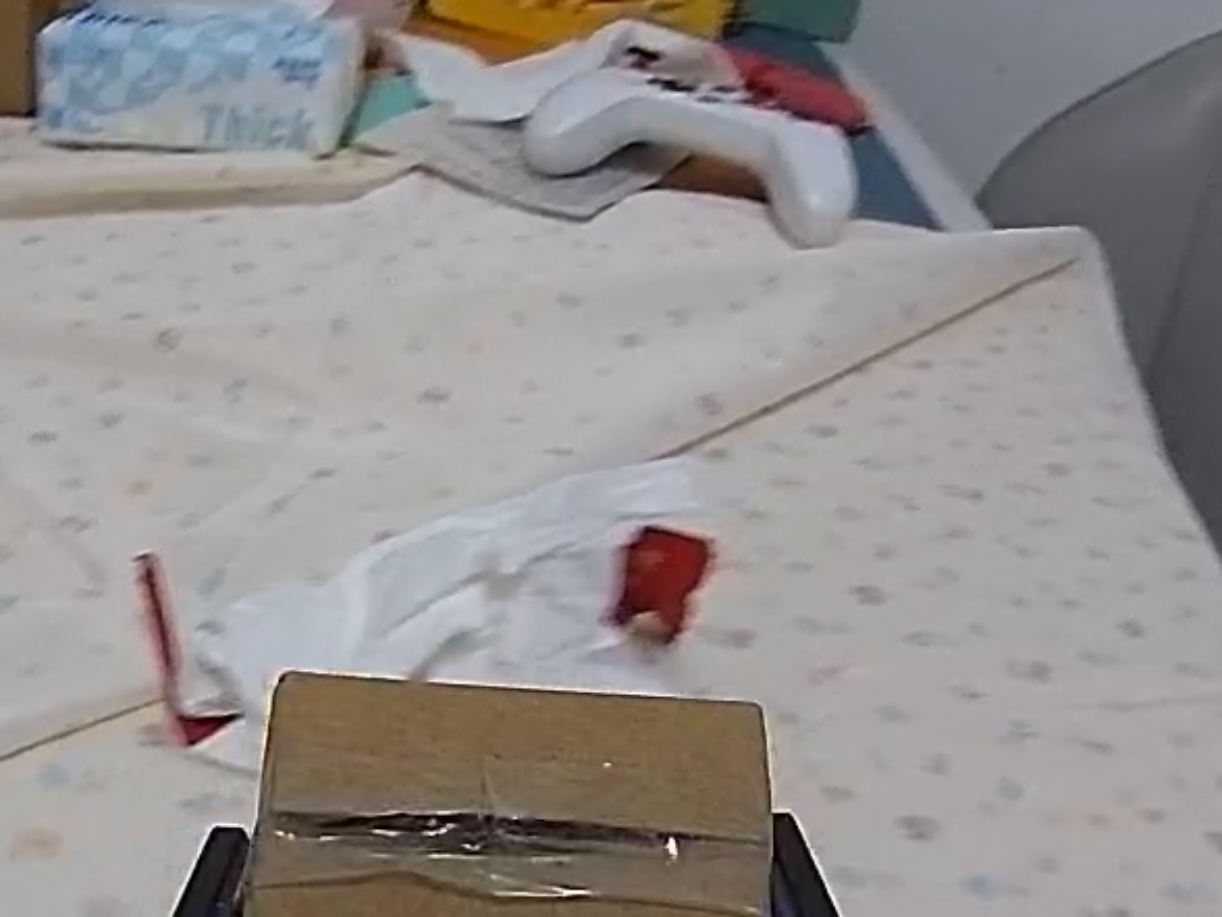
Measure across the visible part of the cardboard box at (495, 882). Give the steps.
Real span ≈ 4.4 cm
Endpoints: (253, 867), (767, 899)
Apparent span = √((767 − 253)² + (899 − 867)²) = 515 px
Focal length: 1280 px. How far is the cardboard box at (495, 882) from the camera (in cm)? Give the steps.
Depth = focal length × real span / apparent span = 1280 × 4.4 / 515 = 10.9 cm
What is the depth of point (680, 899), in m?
0.104
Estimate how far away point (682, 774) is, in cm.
11.2
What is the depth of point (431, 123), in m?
0.599
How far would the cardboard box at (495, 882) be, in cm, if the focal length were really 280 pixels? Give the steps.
Depth = focal length × real span / apparent span = 280 × 4.4 / 515 = 2.4 cm
